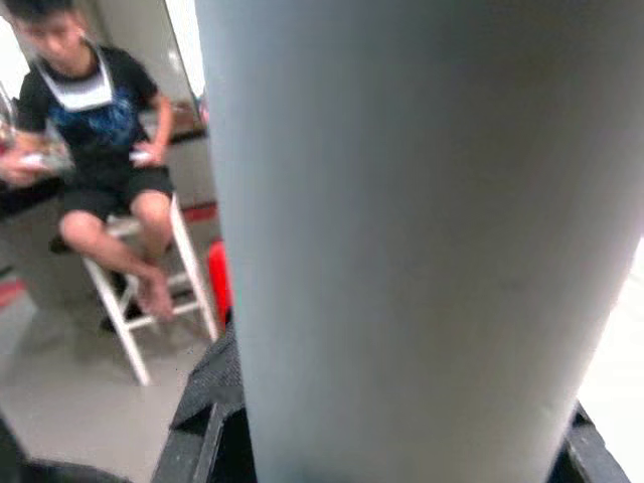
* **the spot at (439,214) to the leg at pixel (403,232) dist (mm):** 4
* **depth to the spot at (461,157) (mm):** 40
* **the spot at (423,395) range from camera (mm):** 51
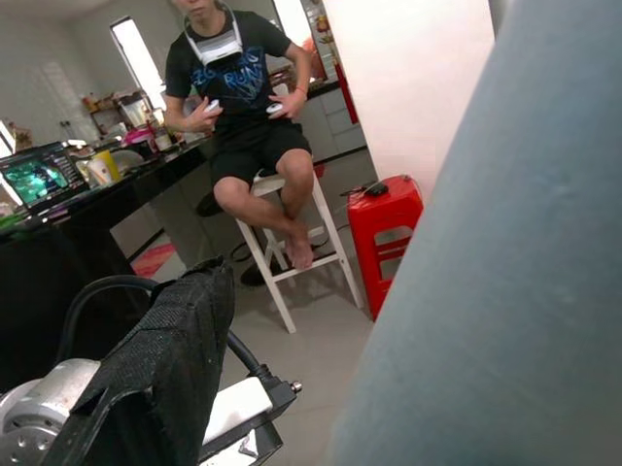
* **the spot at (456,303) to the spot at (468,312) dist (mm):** 4
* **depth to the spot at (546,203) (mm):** 84
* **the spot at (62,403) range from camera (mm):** 225
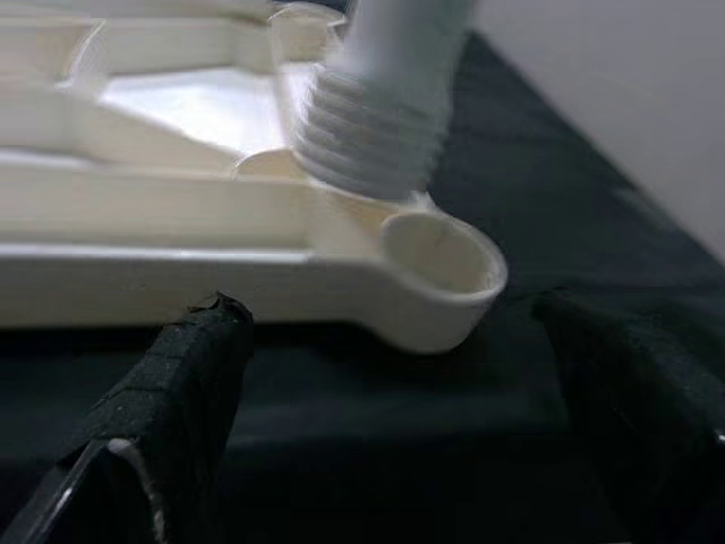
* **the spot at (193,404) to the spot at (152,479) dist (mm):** 12
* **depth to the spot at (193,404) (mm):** 69
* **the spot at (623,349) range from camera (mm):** 74
